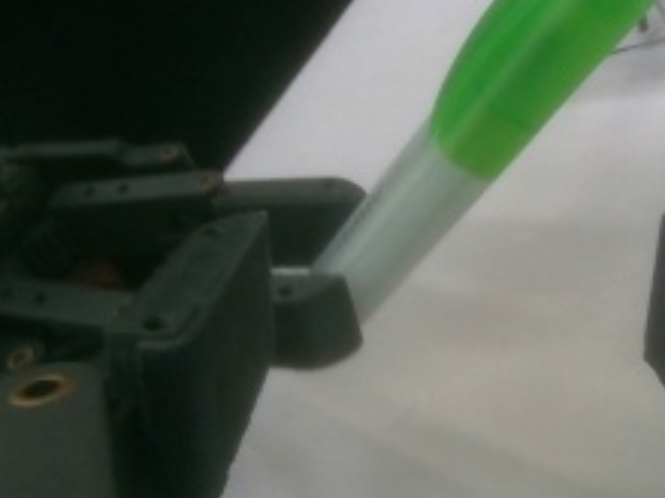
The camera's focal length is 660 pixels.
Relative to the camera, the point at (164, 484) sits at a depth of 3 inches.
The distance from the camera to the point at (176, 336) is 3 inches.
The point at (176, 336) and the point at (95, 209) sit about 5 inches from each other.
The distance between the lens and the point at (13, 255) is 7 inches.
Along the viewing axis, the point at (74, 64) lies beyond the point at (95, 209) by 40 inches.
